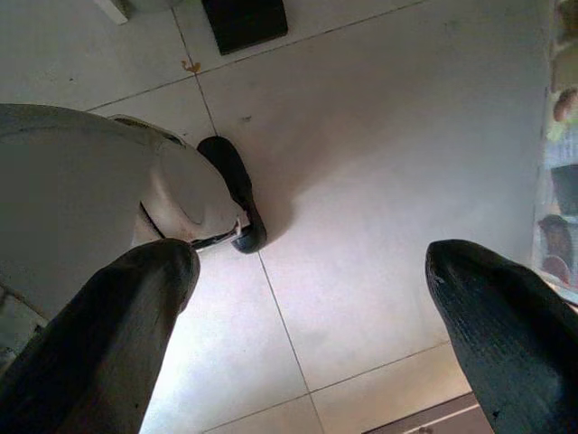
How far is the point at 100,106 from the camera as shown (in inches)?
22.45

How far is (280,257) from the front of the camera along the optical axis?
0.633 metres

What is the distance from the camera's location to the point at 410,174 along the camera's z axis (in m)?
0.619

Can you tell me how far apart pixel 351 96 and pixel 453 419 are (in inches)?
24.74

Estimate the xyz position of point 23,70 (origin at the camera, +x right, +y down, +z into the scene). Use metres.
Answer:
(-0.407, -0.217, 0.560)

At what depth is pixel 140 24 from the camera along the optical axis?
22.13 inches

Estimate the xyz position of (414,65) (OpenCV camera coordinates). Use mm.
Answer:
(203, -239, 593)

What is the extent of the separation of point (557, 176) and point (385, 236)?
10.88 inches

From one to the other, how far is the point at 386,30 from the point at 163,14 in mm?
349

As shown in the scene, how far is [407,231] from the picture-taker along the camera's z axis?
63.9 centimetres

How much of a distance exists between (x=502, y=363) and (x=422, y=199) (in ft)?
1.944

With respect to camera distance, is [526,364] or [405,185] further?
[405,185]

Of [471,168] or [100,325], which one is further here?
[471,168]

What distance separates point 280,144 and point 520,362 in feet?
1.802

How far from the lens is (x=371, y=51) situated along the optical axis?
0.582 meters

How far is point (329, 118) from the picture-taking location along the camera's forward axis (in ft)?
1.967

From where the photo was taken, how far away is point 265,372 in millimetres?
665

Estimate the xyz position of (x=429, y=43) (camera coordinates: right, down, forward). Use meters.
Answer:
(0.226, -0.272, 0.587)

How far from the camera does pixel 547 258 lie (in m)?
0.614

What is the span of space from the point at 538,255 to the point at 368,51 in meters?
0.456

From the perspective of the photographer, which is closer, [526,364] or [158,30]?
[526,364]
